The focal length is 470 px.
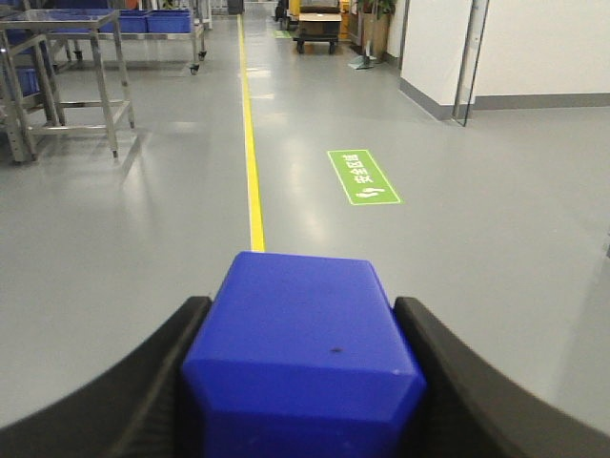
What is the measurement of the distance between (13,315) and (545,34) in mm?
3792

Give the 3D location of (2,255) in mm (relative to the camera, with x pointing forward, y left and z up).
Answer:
(1901, 1212, -166)

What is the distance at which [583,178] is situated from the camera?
2712 mm

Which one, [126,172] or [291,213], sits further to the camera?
[126,172]

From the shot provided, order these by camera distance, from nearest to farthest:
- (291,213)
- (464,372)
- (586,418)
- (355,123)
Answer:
(464,372), (586,418), (291,213), (355,123)

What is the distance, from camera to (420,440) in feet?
0.288

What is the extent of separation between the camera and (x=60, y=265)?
185.1cm

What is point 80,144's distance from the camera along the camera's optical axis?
9.928 feet

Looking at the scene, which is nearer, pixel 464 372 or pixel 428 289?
pixel 464 372

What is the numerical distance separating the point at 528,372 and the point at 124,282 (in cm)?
140.0

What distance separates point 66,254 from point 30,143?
1.178 m

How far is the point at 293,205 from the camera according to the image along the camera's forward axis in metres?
2.338

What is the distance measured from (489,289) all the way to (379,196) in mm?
829

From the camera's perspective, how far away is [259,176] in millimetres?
2639

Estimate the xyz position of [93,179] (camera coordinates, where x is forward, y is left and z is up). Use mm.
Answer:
(2567, 1144, 183)

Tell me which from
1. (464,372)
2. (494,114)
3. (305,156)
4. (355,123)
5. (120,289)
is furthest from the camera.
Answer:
(494,114)

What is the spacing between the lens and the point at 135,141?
308.9 centimetres

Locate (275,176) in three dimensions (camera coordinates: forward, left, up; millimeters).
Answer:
(2645, 166, 206)

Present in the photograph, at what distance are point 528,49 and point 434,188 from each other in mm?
1813

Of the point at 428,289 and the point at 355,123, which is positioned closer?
the point at 428,289

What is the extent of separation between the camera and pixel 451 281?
182.0cm

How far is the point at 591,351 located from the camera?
151.5 centimetres

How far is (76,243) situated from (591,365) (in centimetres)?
194.3
